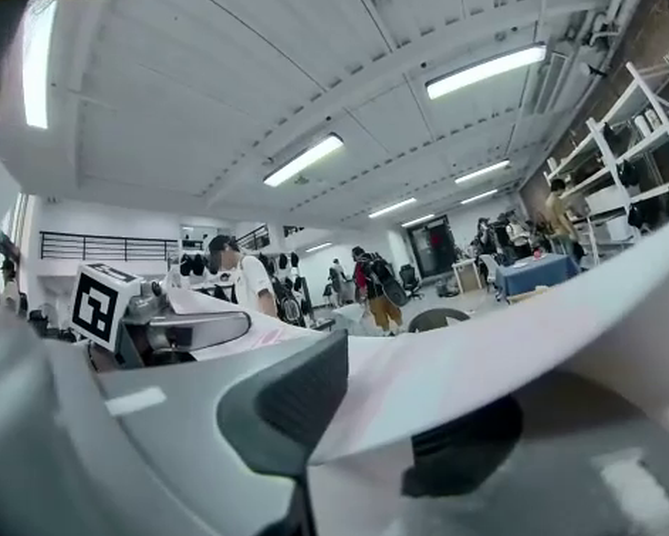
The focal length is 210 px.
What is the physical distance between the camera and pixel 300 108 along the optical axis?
1.846 metres

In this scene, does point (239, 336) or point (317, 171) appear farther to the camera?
point (317, 171)

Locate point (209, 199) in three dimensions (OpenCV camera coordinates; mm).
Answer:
(-1943, -970, 3046)

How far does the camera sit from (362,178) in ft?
11.692

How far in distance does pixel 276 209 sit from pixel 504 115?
4444 millimetres

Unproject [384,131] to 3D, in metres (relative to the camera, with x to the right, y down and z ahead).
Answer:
(0.611, -1.785, 2.407)

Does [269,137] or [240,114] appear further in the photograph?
[269,137]

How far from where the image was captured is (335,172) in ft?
10.970

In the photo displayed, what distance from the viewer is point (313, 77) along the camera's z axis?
1.473 meters

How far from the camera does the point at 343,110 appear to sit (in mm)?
1955

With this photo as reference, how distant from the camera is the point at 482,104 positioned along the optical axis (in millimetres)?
1875

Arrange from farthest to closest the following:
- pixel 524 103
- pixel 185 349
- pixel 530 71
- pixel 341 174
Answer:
pixel 341 174 > pixel 524 103 > pixel 530 71 > pixel 185 349

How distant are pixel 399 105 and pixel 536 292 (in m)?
2.324

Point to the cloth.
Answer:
[513, 370]

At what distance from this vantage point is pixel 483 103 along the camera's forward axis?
185.0 cm

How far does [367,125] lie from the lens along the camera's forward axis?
2267mm

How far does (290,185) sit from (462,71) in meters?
3.003

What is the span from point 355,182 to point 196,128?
8.660 feet
